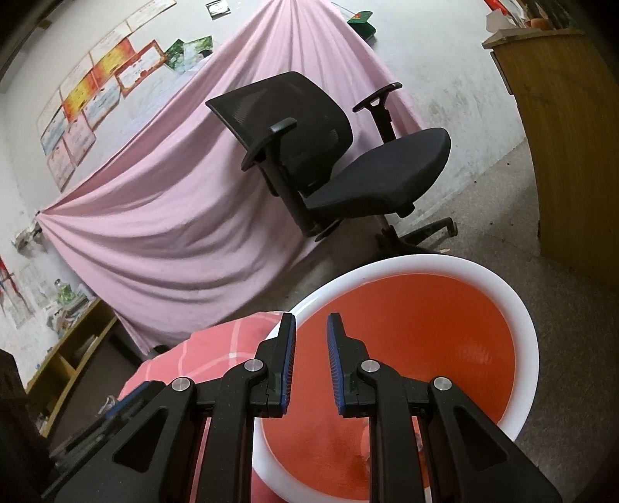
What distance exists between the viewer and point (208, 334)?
13.38 inches

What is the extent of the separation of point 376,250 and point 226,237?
2.393ft

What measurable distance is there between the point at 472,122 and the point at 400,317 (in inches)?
58.25

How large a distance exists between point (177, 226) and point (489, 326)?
3.406 feet

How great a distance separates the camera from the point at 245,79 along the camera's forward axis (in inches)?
30.78

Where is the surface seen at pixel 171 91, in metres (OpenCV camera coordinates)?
(-0.612, -0.754, 0.747)

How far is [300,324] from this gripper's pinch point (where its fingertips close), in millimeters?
166

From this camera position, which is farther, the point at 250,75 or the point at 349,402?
the point at 250,75

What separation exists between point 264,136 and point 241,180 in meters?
0.51

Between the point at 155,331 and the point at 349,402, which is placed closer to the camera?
the point at 349,402

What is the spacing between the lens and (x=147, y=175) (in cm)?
81.9

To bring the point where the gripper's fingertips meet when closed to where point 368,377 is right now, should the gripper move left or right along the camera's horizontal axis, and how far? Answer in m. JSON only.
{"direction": "right", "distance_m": 0.020}

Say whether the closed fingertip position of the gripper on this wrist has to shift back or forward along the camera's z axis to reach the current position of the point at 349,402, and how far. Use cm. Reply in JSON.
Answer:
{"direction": "back", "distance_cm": 6.5}

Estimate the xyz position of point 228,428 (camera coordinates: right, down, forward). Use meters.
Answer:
(-0.021, 0.046, 0.049)

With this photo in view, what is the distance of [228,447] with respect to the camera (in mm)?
44

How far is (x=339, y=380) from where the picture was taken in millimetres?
74

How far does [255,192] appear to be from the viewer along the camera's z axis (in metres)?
0.94

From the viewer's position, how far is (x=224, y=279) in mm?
1010

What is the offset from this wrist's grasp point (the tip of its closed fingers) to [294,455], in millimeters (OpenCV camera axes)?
(-13, 141, 30)

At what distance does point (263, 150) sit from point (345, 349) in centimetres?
52.1

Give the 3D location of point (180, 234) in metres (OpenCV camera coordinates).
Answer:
(-0.542, -0.101, 0.909)

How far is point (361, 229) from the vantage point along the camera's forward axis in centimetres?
114.0

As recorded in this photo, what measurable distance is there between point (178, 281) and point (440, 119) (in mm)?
1574

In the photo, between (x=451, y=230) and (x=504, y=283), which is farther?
(x=451, y=230)

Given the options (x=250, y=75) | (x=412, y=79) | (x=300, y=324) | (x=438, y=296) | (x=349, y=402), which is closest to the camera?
(x=349, y=402)

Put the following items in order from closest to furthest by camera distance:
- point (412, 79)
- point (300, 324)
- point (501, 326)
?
point (501, 326) → point (300, 324) → point (412, 79)

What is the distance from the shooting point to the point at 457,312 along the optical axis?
21.1 cm
